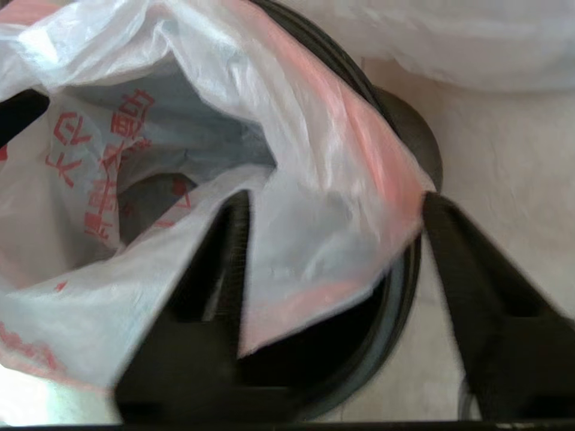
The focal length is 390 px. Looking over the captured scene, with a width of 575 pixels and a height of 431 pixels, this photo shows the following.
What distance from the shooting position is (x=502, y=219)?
344 mm

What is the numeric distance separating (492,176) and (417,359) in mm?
219

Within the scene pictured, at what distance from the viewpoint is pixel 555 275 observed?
1.093 ft

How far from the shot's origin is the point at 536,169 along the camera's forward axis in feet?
1.05

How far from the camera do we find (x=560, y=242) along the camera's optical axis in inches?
12.78

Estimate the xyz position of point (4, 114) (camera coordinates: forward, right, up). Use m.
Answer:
(0.203, -0.146, 0.052)

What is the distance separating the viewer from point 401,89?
36.4cm

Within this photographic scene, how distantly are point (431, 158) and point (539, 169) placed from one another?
0.303 ft

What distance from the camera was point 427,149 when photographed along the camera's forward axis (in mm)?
361

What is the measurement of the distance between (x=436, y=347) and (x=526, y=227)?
16.2 cm

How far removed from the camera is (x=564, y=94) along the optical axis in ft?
0.97

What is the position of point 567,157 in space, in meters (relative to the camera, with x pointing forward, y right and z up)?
(0.307, 0.235, 0.049)

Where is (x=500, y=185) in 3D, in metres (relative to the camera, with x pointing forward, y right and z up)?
(0.338, 0.194, 0.028)

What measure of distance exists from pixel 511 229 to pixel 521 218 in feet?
0.04

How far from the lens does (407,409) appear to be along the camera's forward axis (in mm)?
445

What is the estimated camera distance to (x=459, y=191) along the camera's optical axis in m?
0.36
